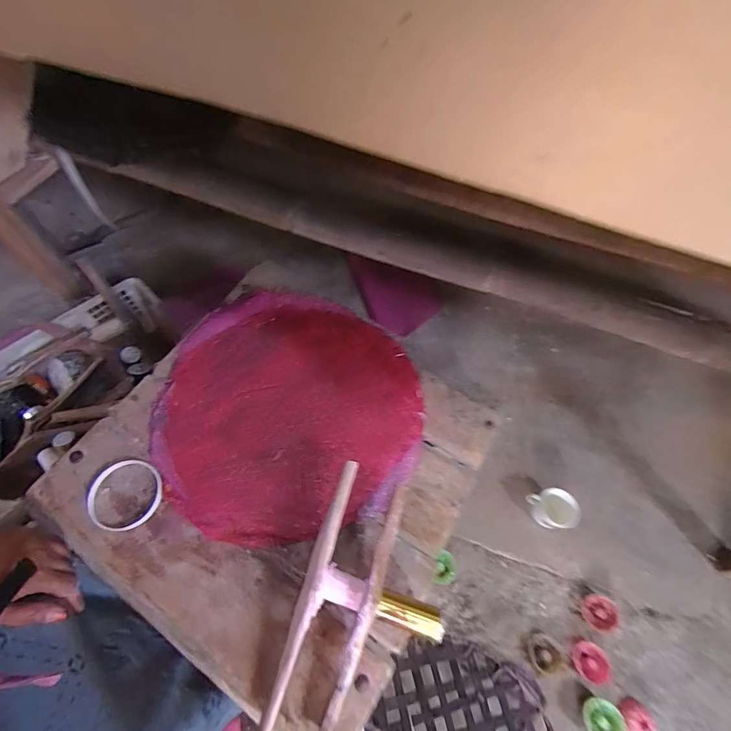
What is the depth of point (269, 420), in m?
0.58
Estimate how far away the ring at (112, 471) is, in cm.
52.3
